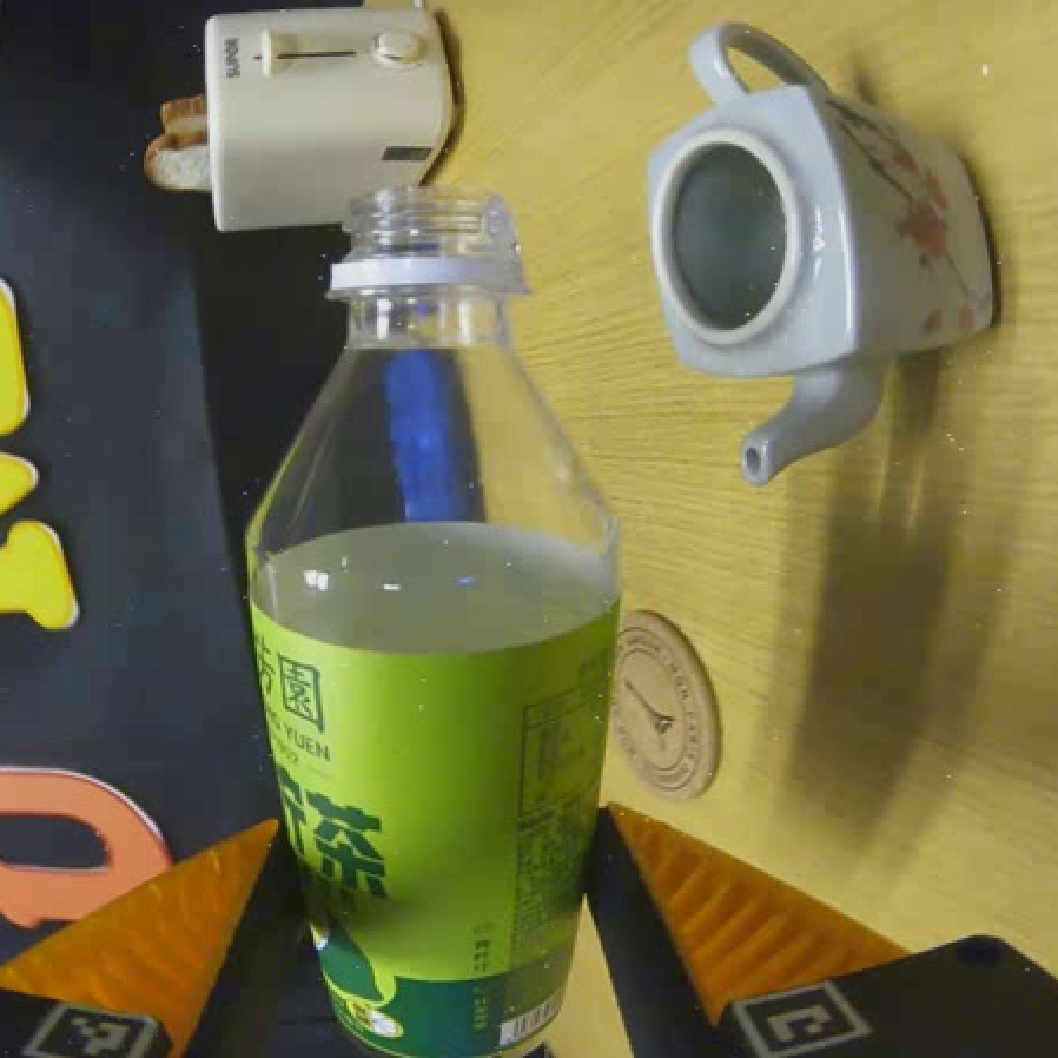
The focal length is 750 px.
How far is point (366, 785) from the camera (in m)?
0.099
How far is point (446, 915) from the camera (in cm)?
10.3
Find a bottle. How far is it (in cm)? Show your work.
Position in the image: (434, 529)
Edge pixels: (255, 630), (613, 630)
Size in pixels = 613 - 255 = 358 px
Real size ≈ 5.1 cm
Depth = focal length * real size / size in pixels = 750 * 5.1 / 358 = 10.7 cm
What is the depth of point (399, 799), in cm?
9.8
